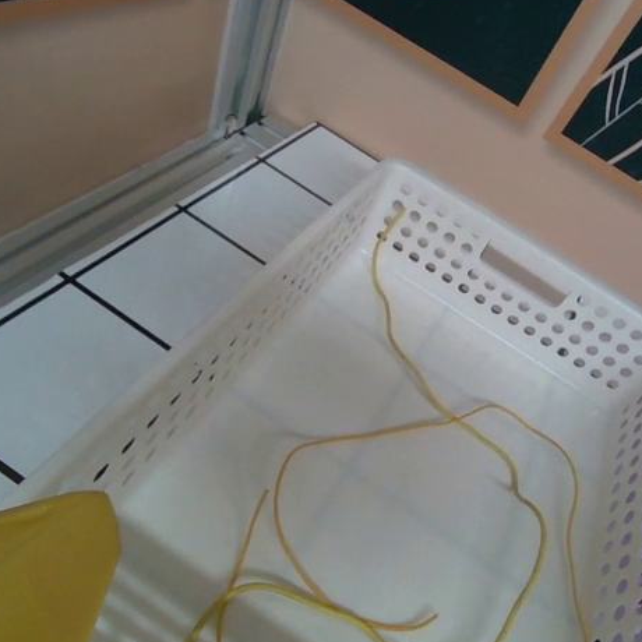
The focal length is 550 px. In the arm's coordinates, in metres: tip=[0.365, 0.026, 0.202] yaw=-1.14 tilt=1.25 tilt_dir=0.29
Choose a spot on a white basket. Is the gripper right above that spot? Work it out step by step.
White basket: at (406, 525)
Spot straight below the gripper: below the image
Offset right in the image ~ 0.090 m
Offset up in the image ~ 0.088 m
Image right, in the arm's axes = (cos(yaw), sin(yaw)) = (cos(-1.14), sin(-1.14)) = (0.418, -0.909)
Image up, in the arm's axes = (-sin(yaw), cos(yaw)) = (0.909, 0.418)
Move = offset right * image right + offset up * image up = 0.090 * (0.418, -0.909) + 0.088 * (0.909, 0.418) = (0.118, -0.045) m
Target = tip + move = (0.365, 0.026) + (0.118, -0.045) = (0.483, -0.019) m
Length of the move = sqrt(0.118**2 + (-0.045)**2) = 0.126 m
Lined up (within 0.02 m)? 0.126 >= 0.02, so no
